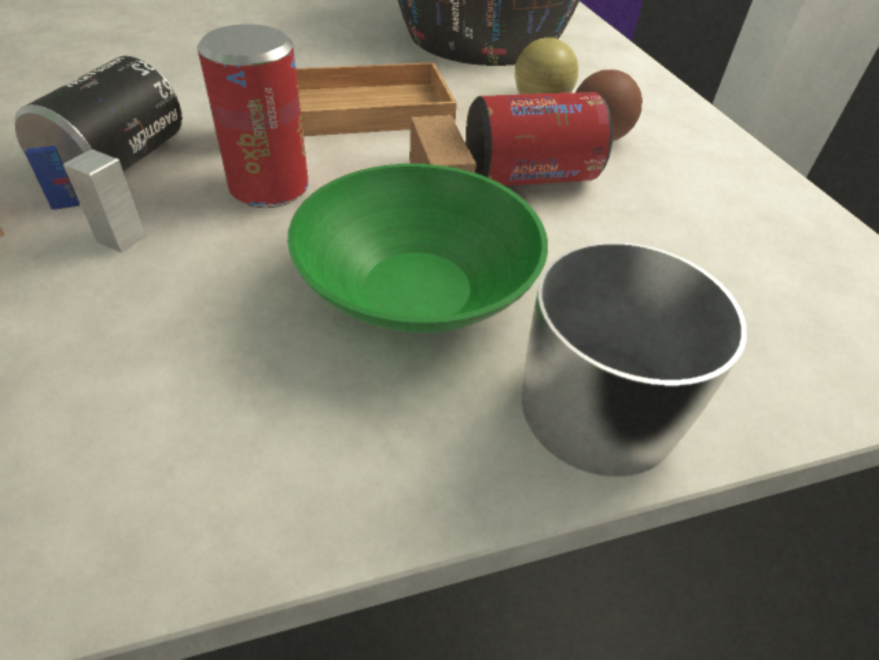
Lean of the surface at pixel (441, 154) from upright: 90°
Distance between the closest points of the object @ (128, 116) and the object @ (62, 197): 0.5 centimeters
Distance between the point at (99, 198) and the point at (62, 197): 8.9 centimeters
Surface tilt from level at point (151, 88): 52°
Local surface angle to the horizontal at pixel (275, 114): 90°
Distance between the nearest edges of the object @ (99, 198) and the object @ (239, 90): 7.5 centimeters
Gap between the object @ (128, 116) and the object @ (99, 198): 3.4 centimeters
